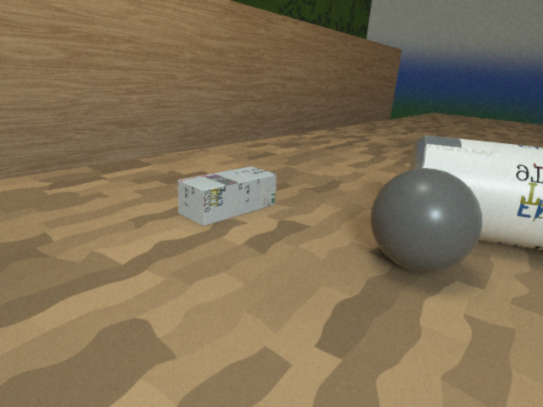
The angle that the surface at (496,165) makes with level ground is 47°.
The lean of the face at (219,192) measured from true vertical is 0°.
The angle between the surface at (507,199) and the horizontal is 82°.
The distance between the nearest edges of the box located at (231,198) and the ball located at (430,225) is 3.5 inches.
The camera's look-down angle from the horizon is 19°.
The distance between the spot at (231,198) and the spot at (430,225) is 5.2 inches.
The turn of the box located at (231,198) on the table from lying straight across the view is 47°.
